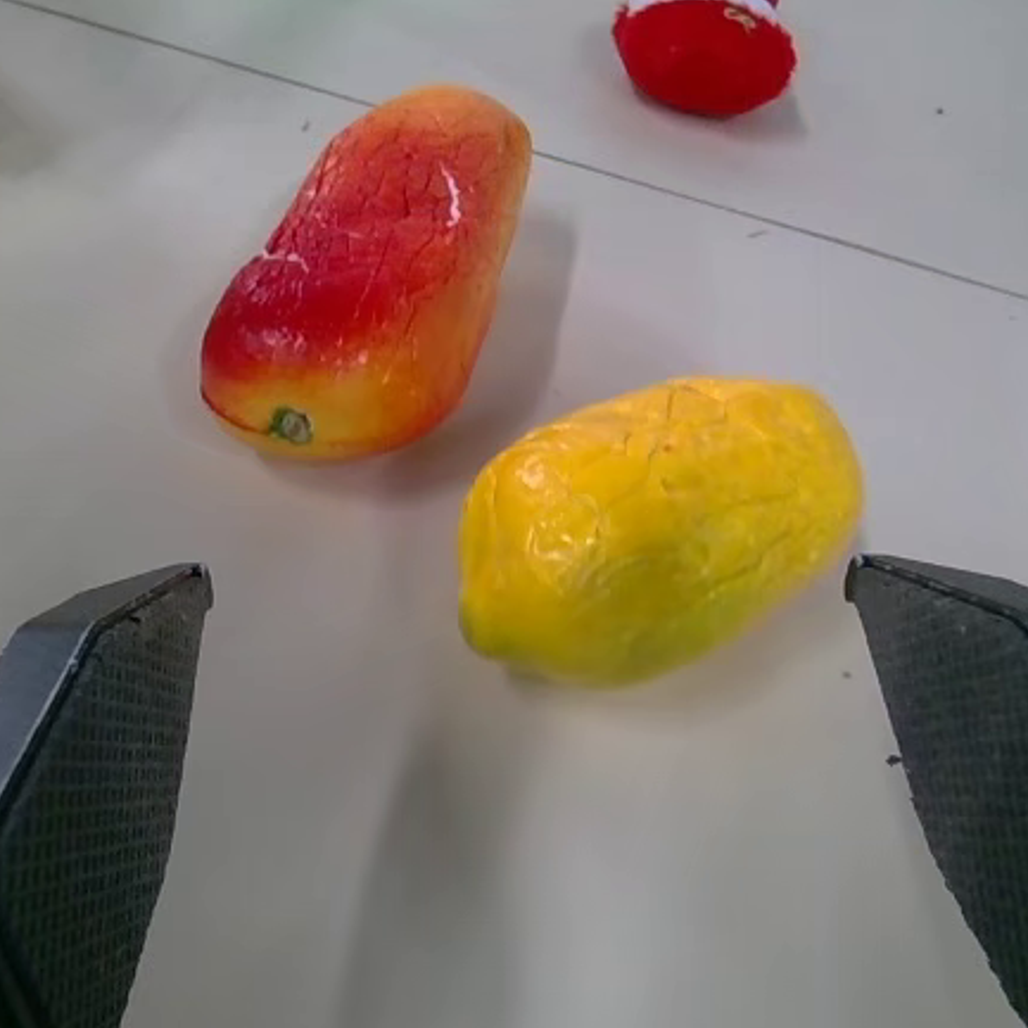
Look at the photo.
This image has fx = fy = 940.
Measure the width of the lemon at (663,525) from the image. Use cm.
4.7cm
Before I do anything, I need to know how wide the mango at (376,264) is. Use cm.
4.9cm
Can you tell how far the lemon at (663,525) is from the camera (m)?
0.148m
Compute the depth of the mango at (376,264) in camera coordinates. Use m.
0.182m
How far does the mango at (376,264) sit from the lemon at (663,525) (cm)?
7.8cm
